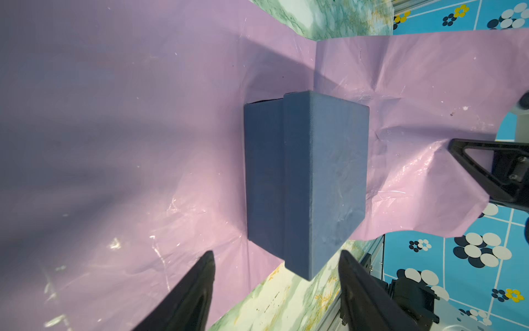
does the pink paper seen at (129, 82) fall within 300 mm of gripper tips Yes
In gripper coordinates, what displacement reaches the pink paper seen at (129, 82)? 85 mm to the left / 74 mm up / 54 mm forward
